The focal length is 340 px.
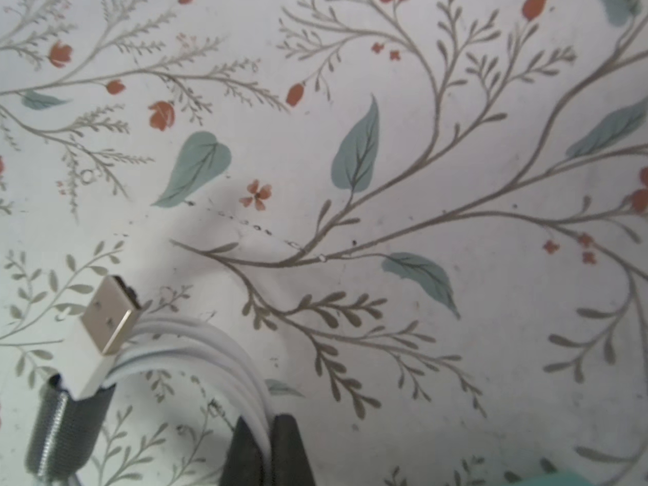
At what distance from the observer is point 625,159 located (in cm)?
12.6

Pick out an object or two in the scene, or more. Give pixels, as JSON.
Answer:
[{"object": "coiled white cable", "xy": [205, 347]}, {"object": "dark strap", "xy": [61, 436]}]

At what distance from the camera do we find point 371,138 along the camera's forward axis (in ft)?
0.416

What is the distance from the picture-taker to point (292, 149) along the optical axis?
0.414 feet

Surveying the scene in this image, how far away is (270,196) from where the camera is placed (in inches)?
4.88

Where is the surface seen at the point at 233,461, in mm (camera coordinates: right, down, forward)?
(-20, 45, 73)

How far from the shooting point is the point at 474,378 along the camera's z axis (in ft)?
0.387

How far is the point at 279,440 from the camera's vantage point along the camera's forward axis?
0.082 metres

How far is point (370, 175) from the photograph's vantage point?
0.411 feet

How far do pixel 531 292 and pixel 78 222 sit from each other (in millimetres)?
163

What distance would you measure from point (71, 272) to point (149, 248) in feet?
0.111

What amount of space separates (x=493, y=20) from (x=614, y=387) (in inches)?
4.59

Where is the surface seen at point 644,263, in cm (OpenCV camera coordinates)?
(9.5, 0.6, 12.3)

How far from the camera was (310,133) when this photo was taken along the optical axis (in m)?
0.127

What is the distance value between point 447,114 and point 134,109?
0.388 ft
